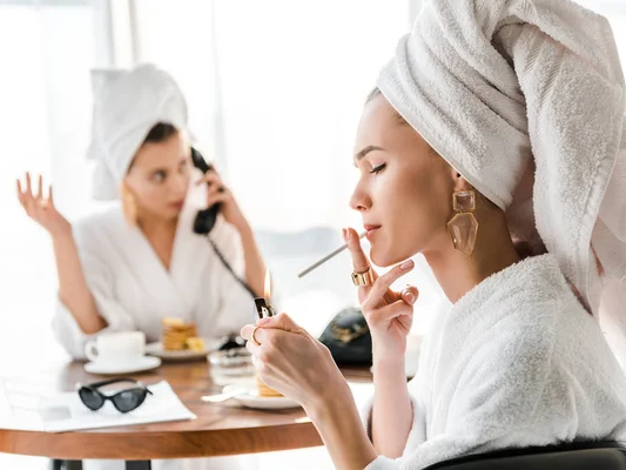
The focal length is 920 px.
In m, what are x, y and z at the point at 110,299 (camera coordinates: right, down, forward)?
(-0.56, 0.18, 2.54)

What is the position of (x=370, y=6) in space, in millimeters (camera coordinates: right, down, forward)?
(190, -753, 3033)

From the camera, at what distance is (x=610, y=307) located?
132 cm

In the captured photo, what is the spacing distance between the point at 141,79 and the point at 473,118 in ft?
5.76

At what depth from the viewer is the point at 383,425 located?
1472 millimetres

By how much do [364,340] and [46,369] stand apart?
766 mm

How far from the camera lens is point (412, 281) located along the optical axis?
10.6 ft

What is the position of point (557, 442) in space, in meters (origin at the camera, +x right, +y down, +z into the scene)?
(0.28, 0.24, 1.06)

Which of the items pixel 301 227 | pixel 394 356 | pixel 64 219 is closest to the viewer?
pixel 394 356

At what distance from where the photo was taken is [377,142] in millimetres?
1300

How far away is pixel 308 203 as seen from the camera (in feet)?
10.1

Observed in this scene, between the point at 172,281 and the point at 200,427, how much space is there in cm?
109

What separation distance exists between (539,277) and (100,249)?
5.60 ft

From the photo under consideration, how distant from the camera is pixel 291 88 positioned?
2990 millimetres

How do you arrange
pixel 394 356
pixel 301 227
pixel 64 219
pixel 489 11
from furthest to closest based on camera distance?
pixel 301 227
pixel 64 219
pixel 394 356
pixel 489 11

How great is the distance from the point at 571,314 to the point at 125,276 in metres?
1.69

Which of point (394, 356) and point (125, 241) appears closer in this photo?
point (394, 356)

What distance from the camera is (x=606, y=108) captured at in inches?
45.4

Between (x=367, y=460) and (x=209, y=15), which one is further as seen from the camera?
(x=209, y=15)

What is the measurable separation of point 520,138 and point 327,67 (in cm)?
187

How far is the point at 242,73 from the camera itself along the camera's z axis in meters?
2.96

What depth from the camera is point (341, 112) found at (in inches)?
120
